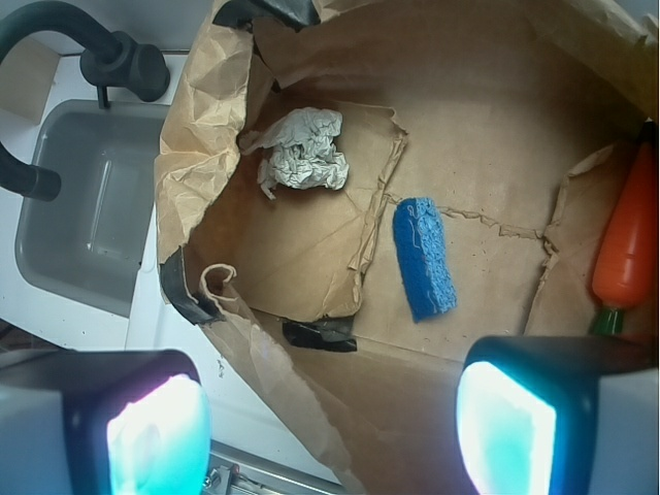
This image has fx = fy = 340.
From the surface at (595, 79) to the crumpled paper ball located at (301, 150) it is 169 millimeters.
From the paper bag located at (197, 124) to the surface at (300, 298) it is 131 millimeters.
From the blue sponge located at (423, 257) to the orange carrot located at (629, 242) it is 113 millimeters.
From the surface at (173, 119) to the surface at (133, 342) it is 189 millimeters.
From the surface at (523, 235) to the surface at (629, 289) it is 62 millimeters.
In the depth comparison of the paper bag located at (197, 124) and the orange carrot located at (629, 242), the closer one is the paper bag.
